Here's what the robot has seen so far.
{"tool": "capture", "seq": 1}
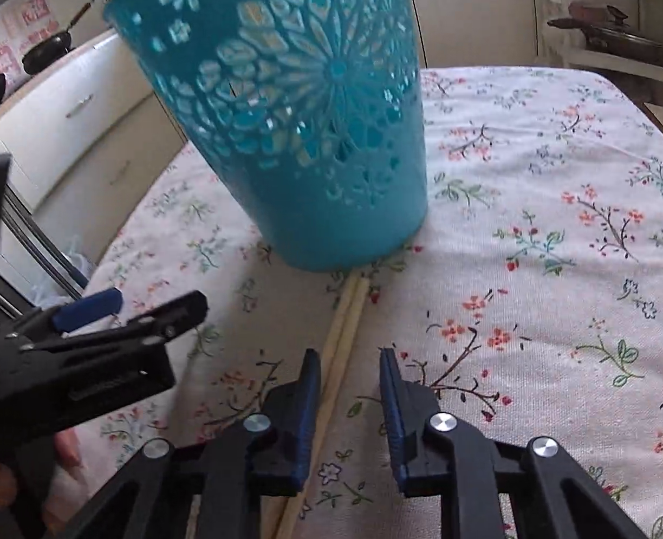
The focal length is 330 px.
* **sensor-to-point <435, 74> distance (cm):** 29.5
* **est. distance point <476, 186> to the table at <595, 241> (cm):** 7.8
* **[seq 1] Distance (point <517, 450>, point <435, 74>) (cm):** 34.6
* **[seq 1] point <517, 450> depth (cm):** 6.7
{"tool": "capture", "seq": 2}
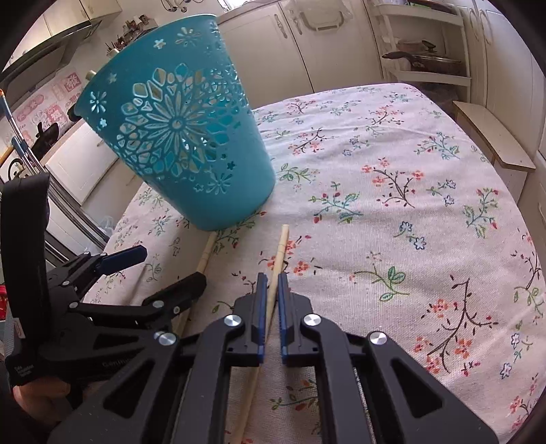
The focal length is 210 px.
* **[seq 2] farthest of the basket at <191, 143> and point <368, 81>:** point <368, 81>
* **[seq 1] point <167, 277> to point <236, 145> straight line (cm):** 13.8
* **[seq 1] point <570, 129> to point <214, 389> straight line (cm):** 29.1
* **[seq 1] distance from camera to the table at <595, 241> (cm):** 13.0
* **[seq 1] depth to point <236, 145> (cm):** 11.1
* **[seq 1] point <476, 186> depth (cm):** 18.0
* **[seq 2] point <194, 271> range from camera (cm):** 16.4
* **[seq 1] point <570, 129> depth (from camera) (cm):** 18.7
